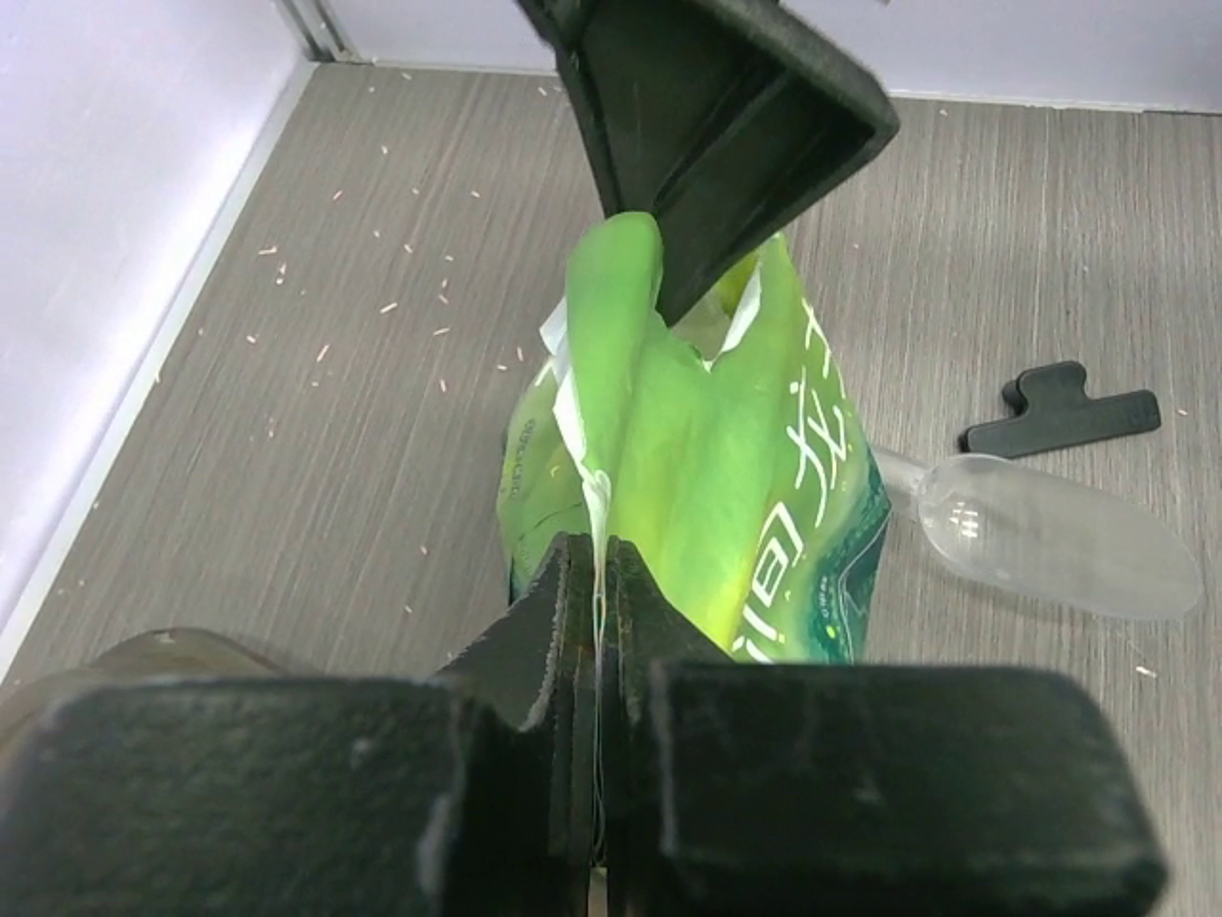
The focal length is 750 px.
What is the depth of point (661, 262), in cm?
17.5
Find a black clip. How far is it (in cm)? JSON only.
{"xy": [1058, 415], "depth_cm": 39.4}
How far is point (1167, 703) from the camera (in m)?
0.35
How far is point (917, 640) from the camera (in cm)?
37.3
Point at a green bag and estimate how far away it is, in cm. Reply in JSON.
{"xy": [701, 440], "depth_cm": 18.5}
